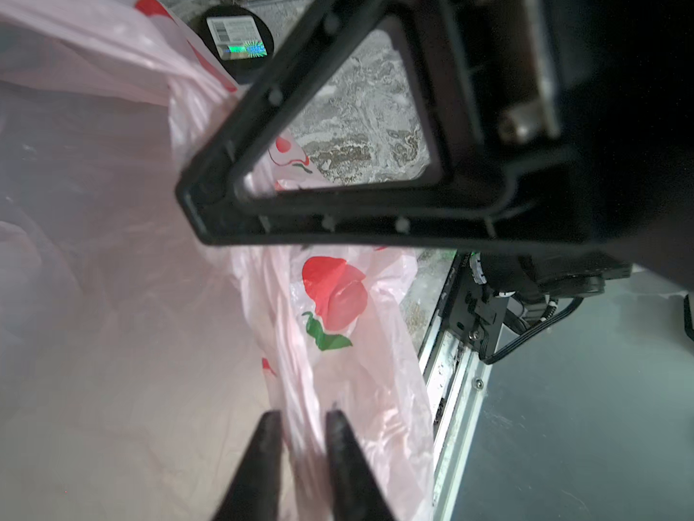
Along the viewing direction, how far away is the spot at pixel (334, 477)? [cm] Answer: 8 cm
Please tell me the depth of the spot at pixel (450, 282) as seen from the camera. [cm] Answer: 41 cm
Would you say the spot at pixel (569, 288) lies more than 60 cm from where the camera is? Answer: no
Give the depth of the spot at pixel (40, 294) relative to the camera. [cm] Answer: 23 cm
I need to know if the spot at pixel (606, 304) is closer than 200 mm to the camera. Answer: no
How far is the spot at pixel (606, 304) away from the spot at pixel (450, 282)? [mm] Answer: 280 mm
